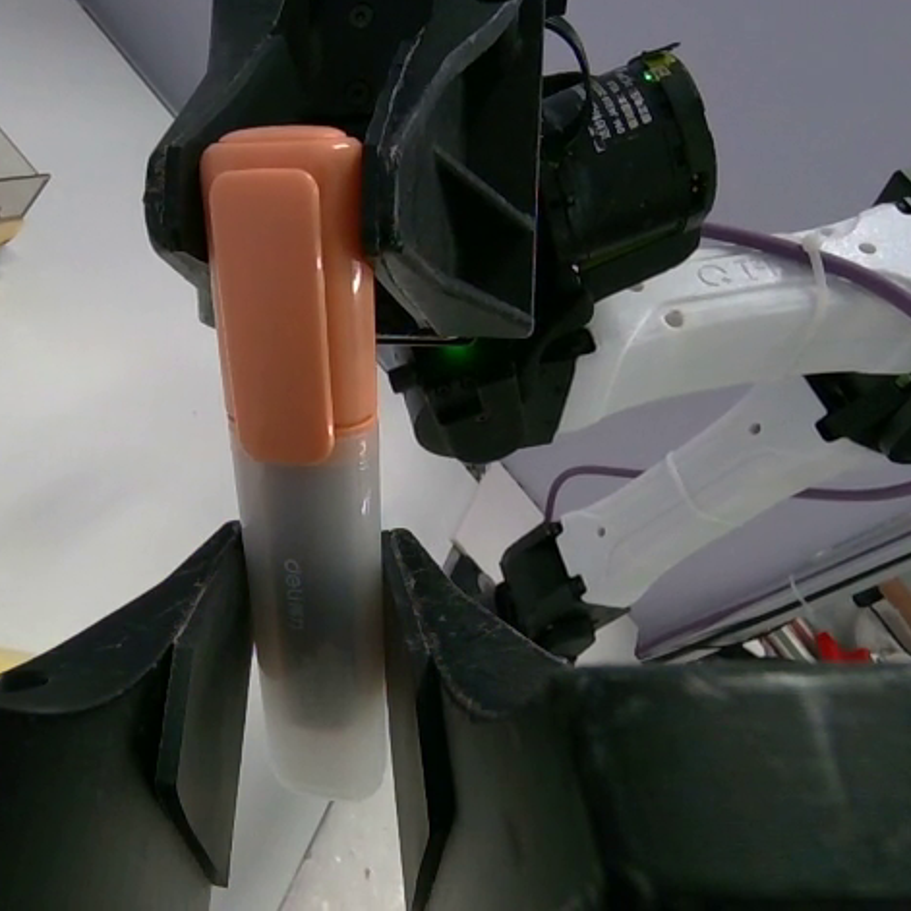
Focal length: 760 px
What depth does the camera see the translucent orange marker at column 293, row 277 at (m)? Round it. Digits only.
0.10
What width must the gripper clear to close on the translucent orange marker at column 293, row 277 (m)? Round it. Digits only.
0.02
